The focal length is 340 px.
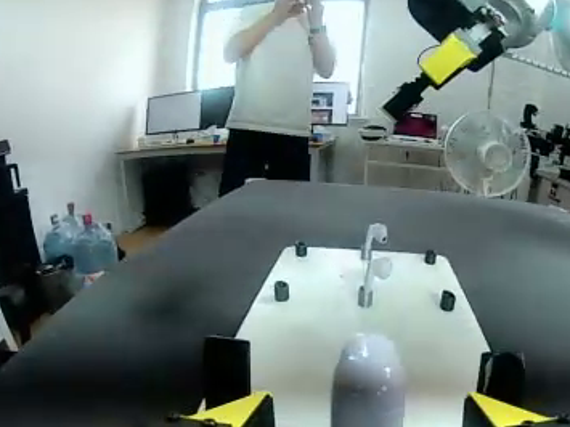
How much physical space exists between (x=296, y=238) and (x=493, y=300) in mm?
220

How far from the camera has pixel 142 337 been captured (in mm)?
209

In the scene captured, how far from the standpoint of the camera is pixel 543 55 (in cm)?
198.6

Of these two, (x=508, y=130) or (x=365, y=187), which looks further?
(x=508, y=130)

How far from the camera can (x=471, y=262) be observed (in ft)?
0.98

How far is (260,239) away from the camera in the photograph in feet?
1.25

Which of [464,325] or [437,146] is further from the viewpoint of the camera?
[437,146]

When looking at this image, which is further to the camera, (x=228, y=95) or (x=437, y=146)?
(x=228, y=95)

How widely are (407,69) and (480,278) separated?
2647 mm

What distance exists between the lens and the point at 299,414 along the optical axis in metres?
0.13

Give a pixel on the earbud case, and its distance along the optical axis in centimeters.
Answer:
(366,400), 7.9 centimeters

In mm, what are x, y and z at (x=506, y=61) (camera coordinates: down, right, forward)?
(-1354, 1688, 2150)

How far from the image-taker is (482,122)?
3.421ft

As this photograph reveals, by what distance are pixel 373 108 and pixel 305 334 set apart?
107.09 inches

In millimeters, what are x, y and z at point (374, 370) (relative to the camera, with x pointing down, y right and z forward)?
(43, 24, 83)

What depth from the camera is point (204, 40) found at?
2983 millimetres

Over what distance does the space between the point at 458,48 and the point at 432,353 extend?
0.22m

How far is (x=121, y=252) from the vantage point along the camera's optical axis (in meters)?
2.16
